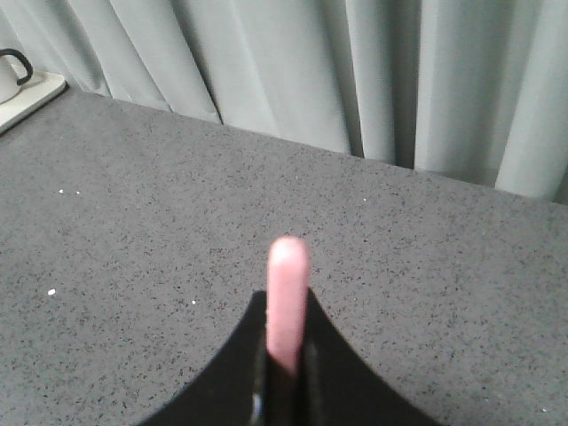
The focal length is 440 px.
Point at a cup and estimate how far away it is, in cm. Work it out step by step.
Location: (12, 86)
Edge pixels: (16, 50), (16, 93)
Apparent span = 93 - 50 = 43 px
True span: about 7.5 cm
Depth = focal length * true span / apparent span = 440 * 7.5 / 43 = 76.7 cm
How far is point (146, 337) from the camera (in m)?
0.396
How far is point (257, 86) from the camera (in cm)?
52.4
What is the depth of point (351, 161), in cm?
51.0
